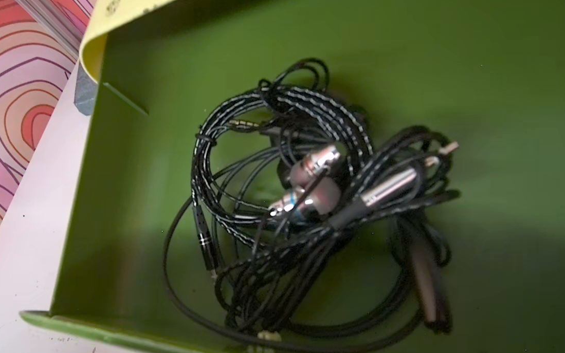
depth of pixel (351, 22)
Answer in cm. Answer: 14.9 cm.
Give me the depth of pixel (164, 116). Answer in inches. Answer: 7.2 in.
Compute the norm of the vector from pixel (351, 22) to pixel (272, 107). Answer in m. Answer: 0.042 m.
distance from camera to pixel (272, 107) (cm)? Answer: 14.5 cm.
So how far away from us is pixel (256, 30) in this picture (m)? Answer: 0.175 m.
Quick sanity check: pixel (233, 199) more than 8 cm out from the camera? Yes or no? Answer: Yes.
